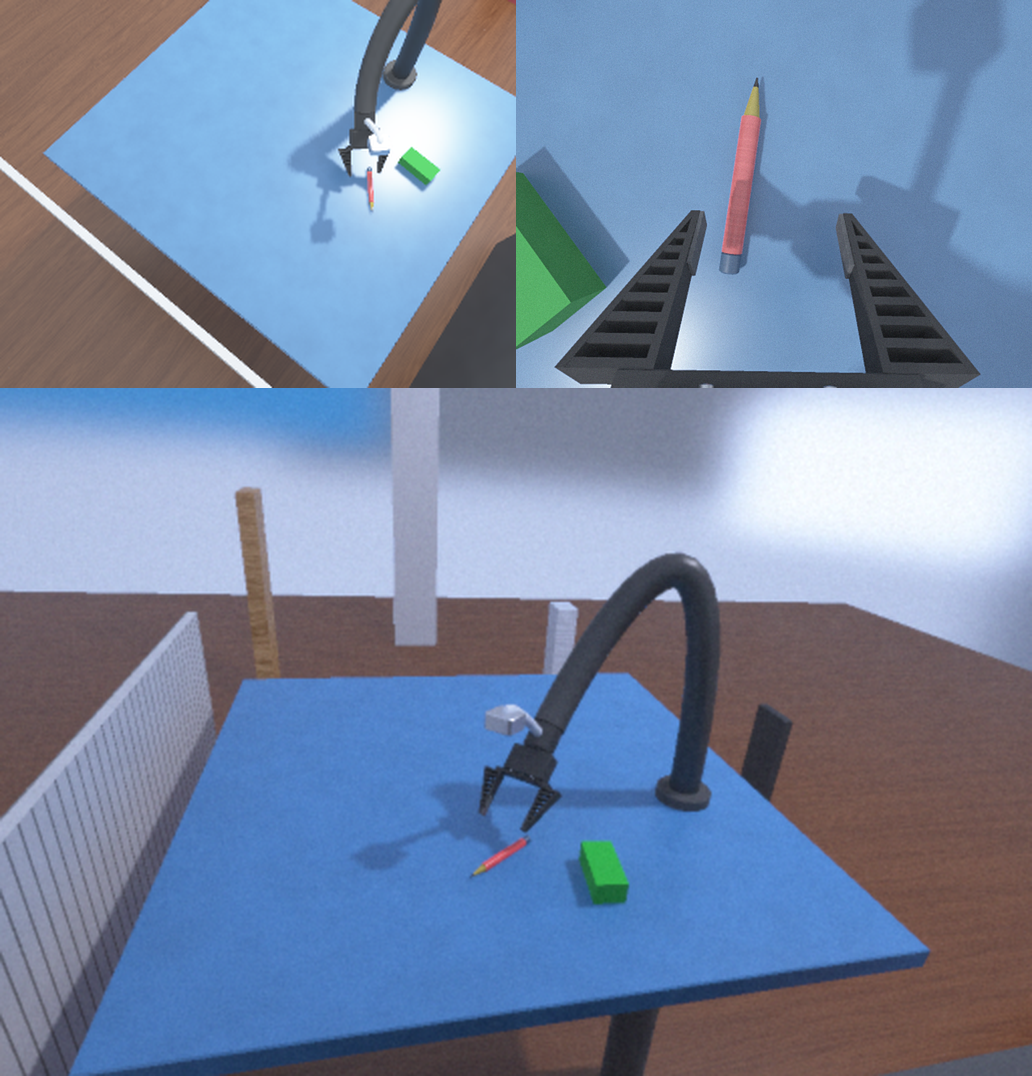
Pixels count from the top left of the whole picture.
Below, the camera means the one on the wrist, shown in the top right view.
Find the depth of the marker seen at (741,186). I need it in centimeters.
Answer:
17.0 centimeters.
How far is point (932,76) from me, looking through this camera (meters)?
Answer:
0.184 meters.
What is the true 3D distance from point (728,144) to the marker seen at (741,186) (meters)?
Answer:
0.032 meters.
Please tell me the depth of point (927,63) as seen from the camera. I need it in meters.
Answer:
0.184 meters.
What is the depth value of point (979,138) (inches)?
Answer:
7.1 inches.
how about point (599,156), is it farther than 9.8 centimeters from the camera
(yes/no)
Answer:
Yes.
